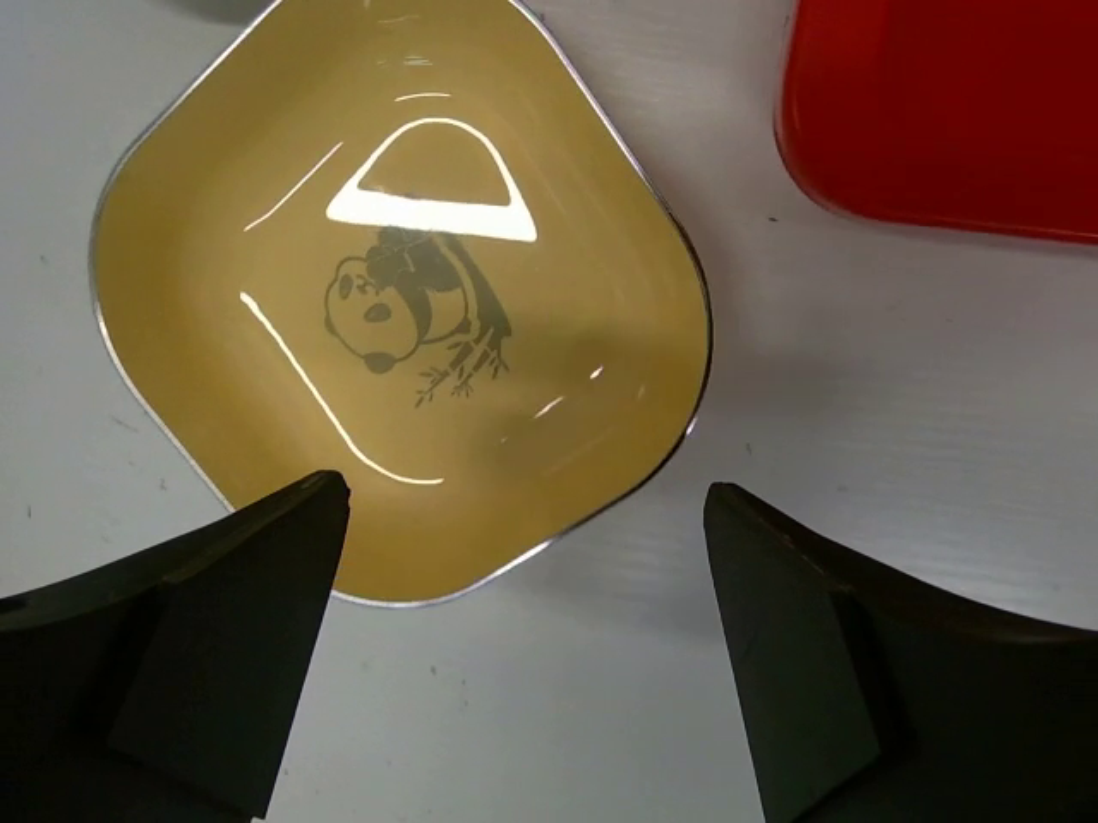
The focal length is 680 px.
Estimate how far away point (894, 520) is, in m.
0.200
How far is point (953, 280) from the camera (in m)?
0.182
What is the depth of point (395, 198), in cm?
19.7
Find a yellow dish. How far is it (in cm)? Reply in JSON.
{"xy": [390, 264], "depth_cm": 20.0}
